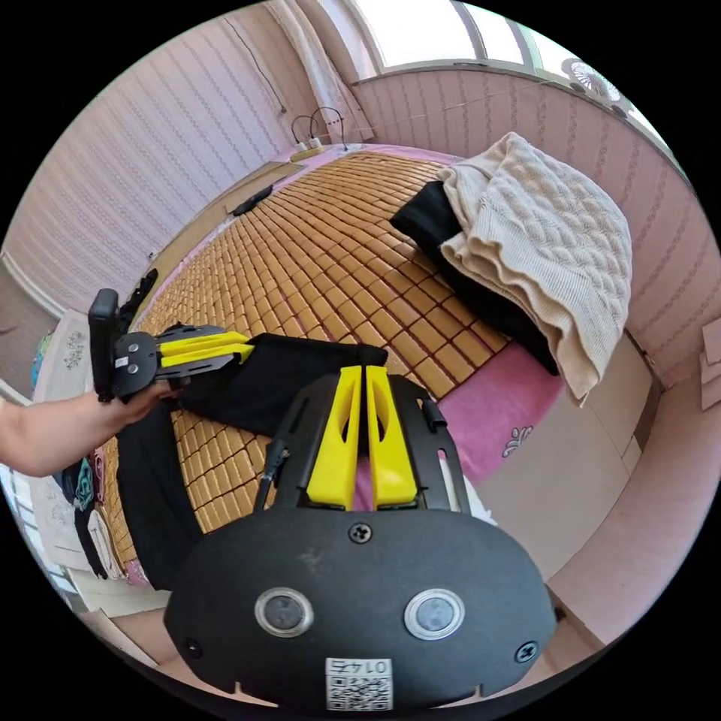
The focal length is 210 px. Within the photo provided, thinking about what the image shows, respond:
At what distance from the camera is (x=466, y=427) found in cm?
14.0

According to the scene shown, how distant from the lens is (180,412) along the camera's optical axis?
232 mm

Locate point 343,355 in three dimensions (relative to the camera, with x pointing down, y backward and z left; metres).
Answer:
(-0.010, -0.181, 0.016)

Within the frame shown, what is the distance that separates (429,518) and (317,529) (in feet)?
0.096

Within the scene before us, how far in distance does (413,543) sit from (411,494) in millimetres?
18

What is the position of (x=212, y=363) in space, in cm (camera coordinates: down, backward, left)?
(-0.3, -17.9, 14.8)

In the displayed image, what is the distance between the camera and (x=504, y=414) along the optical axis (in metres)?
0.138

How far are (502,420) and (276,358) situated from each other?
210 mm

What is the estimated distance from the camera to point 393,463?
0.067m

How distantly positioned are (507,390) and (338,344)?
0.146 metres

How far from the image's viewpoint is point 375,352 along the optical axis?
17.0 centimetres

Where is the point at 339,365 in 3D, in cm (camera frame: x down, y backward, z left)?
(-0.2, -18.2, 1.9)

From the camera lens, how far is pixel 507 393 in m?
0.139

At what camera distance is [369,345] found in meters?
0.178

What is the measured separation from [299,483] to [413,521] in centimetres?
3.6

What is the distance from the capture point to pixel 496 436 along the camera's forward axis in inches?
5.42

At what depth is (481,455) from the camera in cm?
13.7

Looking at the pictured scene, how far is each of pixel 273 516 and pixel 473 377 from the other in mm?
154
